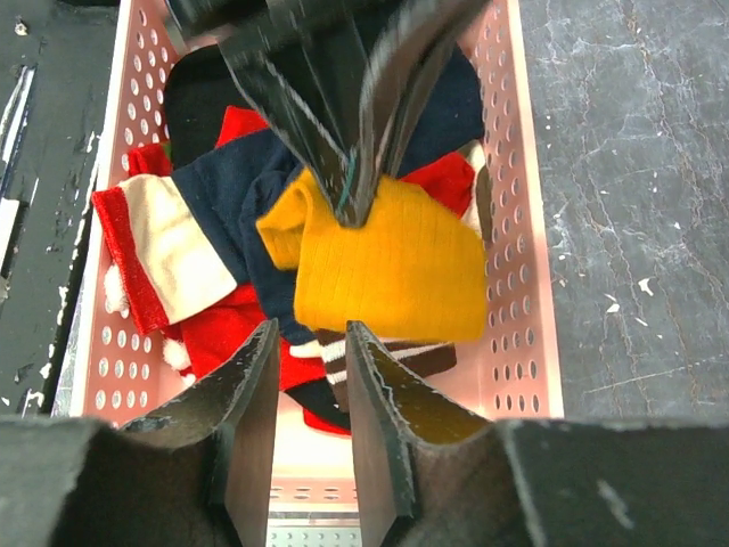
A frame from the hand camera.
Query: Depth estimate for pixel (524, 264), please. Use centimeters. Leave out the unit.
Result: 24.3
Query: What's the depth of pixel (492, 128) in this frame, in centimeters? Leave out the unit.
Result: 28.5
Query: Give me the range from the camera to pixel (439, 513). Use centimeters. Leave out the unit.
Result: 5.3
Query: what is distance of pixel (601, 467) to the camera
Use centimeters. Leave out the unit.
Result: 3.4
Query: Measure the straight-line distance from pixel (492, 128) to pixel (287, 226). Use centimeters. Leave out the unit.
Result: 13.9
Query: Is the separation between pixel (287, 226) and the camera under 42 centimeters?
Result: yes
